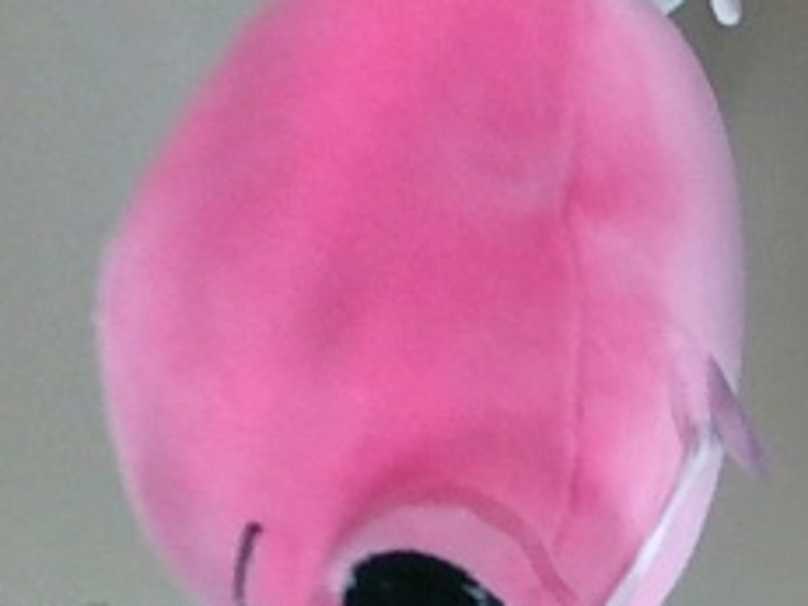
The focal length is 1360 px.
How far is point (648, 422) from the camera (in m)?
0.258
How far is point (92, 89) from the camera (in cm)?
62.4
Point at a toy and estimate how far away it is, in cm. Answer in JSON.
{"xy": [435, 303], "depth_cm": 25.8}
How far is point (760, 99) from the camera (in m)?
0.628
